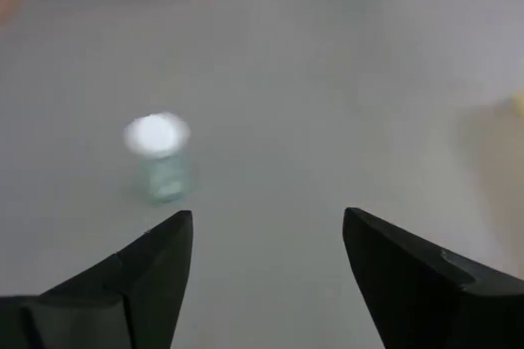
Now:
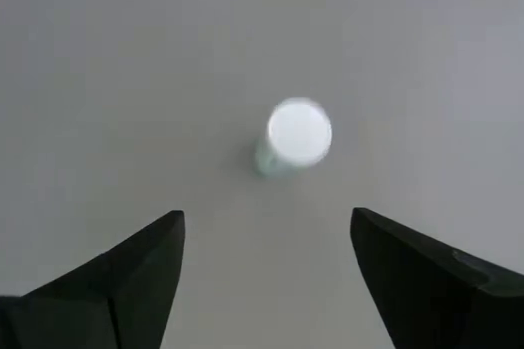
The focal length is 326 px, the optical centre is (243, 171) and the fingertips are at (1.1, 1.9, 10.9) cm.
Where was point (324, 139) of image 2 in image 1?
[182, 132]
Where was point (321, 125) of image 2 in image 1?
[177, 123]
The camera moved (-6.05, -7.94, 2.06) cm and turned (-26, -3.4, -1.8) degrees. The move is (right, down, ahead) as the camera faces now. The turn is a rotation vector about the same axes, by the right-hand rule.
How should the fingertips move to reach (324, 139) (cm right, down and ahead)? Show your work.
Match in image 1: (182, 132)
Lens distortion: small
With the camera's turn undone = (182, 132) rotated by (26, 3.4, 1.8) degrees = (197, -40)
Shift in y = -40 - 139 = -179 px
Pixels from centre = -40 - 171 = -211 px
Depth = (focal length * move down - pixels from centre * move ahead) / shift = (326 * (-7.94) - (-211) * 2.06) / (-179) = (-2588.44 - (-434.66)) / (-179) = -2153.78 / (-179) = 12.0 cm
Right of the camera = (x - centre x) * depth / focal length = (324 - 243) * 12.0 / 326 = 3.0 cm
Down from the camera = (y - centre y) * depth / focal length = (139 - 171) * 12.0 / 326 = -1.2 cm
From the fingertips = (right, down, depth) - fingertips = (3.0, -1.2, 12.0) - (1.1, 1.9, 10.9) = (1.9, -3.1, 1.1) cm
Is that point where the fingertips would close? no
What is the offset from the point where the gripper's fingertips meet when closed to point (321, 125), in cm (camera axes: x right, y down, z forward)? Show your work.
Match in image 1: (177, 123)
Lens distortion: small
With the camera's turn undone = (177, 123) rotated by (26, 3.4, 1.8) degrees = (191, -53)
Shift in y = -53 - 125 = -178 px
Pixels from centre = -53 - 171 = -224 px
Depth = (focal length * move down - pixels from centre * move ahead) / shift = (326 * (-7.94) - (-224) * 2.06) / (-178) = (-2588.44 - (-461.44)) / (-178) = -2127 / (-178) = 11.9 cm
Right of the camera = (x - centre x) * depth / focal length = (321 - 243) * 11.9 / 326 = 2.8 cm
Down from the camera = (y - centre y) * depth / focal length = (125 - 171) * 11.9 / 326 = -1.7 cm
From the fingertips = (right, down, depth) - fingertips = (2.8, -1.7, 11.9) - (1.1, 1.9, 10.9) = (1.7, -3.6, 1.0) cm
Is that point where the fingertips would close? no
